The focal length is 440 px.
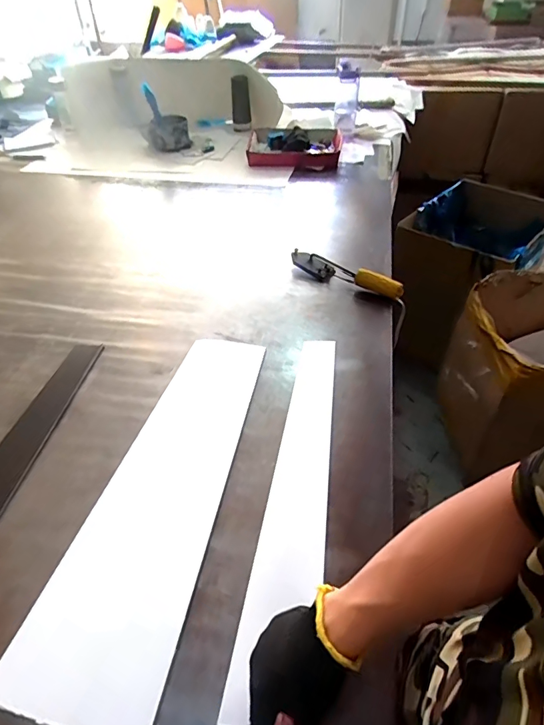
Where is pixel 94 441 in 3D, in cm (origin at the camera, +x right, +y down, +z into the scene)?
(-27.8, 12.3, 69.2)

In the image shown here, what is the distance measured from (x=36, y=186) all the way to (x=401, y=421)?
145.4cm

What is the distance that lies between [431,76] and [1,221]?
2299mm

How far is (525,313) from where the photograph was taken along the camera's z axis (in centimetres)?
147.7

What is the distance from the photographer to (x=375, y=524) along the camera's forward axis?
1.944 ft

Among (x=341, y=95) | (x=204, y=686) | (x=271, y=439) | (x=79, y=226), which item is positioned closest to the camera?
(x=204, y=686)

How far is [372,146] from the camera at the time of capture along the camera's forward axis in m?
1.629

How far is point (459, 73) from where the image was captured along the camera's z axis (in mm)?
2355

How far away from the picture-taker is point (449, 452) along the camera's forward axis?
1572 mm

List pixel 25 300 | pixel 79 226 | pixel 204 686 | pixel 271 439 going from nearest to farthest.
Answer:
pixel 204 686
pixel 271 439
pixel 25 300
pixel 79 226

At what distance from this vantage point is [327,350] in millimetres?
827

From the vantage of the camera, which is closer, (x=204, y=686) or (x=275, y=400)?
(x=204, y=686)

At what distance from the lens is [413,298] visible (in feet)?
5.406

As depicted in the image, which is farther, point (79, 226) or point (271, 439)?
point (79, 226)

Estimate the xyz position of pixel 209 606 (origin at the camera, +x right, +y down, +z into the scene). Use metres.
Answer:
(-0.071, 0.277, 0.504)

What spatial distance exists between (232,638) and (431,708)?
0.716 ft

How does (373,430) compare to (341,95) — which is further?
(341,95)

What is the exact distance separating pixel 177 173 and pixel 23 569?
1281mm

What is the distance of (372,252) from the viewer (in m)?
1.101

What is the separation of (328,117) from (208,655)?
174.6cm

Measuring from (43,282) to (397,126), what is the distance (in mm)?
1577

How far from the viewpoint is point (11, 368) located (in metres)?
0.783

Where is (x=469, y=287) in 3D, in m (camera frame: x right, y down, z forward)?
(0.695, -0.265, 1.562)
